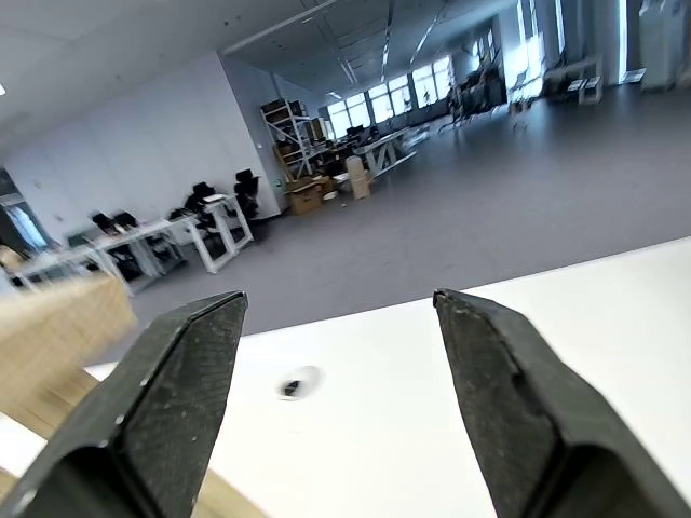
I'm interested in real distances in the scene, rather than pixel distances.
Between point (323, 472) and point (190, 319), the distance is 26.8 cm.
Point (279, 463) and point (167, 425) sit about 28.8 cm from each other.
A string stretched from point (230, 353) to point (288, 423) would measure 29.0 cm.
